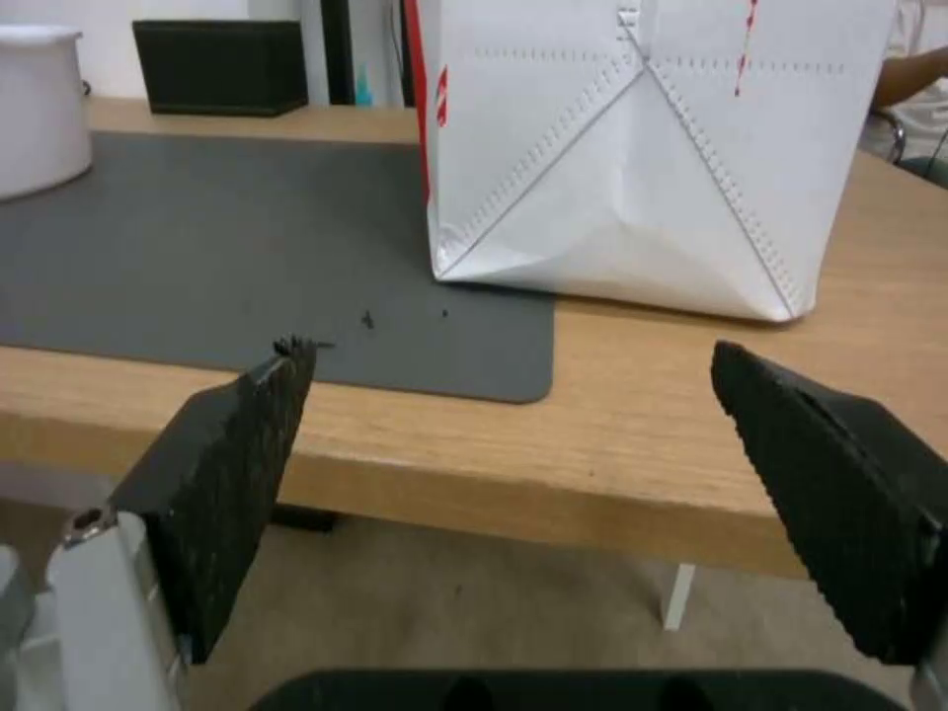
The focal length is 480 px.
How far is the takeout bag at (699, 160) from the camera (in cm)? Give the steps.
Physical span ≈ 21.7 cm
Opposite edges: (425, 160), (850, 160)
Span in the image = 850 - 425 = 425 px
Depth = focal length · physical span / span in the image = 480 · 21.7 / 425 = 24.5 cm
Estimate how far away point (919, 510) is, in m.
0.070
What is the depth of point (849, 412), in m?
0.088
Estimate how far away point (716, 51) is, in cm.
22.0
